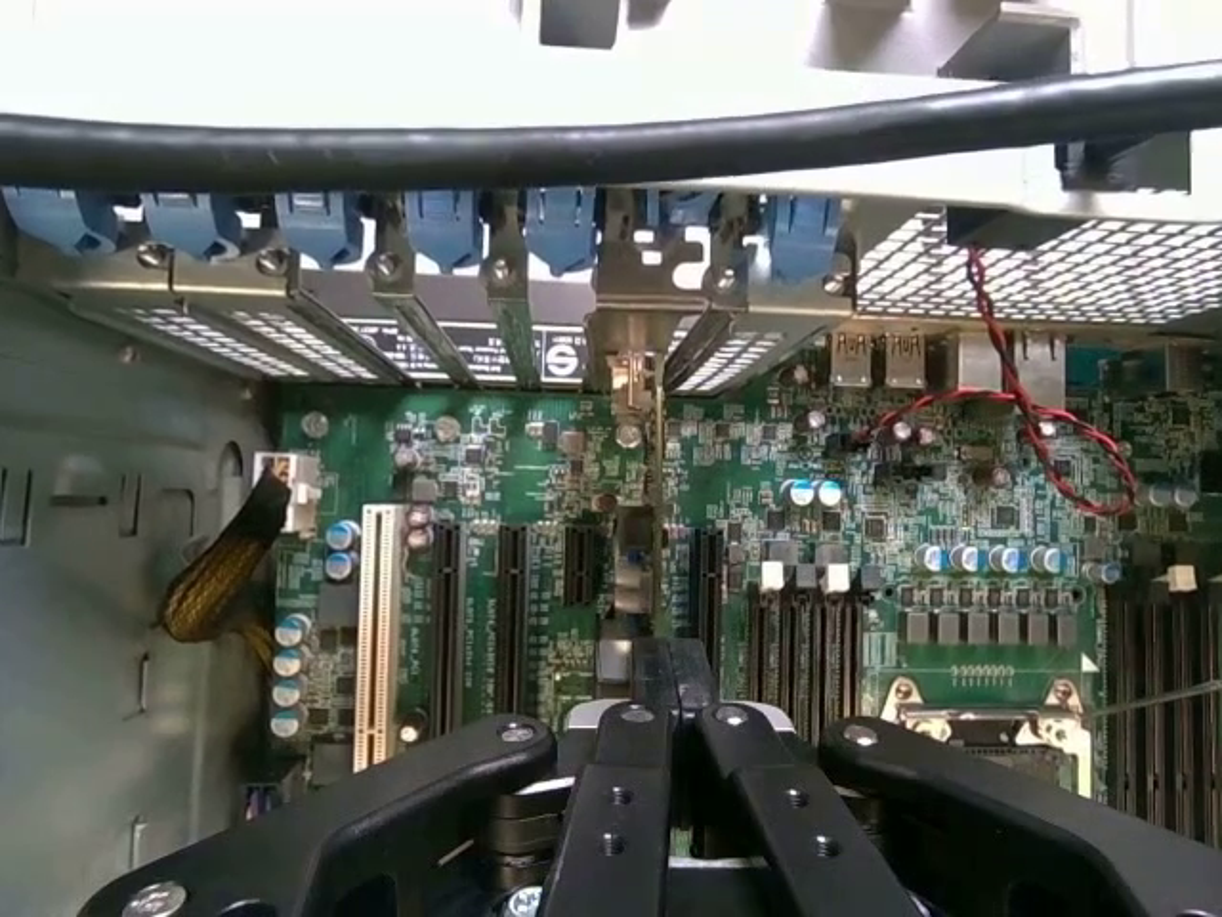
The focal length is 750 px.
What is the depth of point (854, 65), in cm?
27.3
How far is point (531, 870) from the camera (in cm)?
10.1
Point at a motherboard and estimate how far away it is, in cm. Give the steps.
Pixel: (902, 574)
Edge pixels: (277, 562), (1208, 598)
Size in the image = sqrt((1208 - 277)^2 + (598 - 562)^2) = 932 px
Actual size ≈ 30.5 cm
Distance from the camera = focal length * actual size / size in the image = 750 * 30.5 / 932 = 24.5 cm
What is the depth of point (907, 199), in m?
0.099
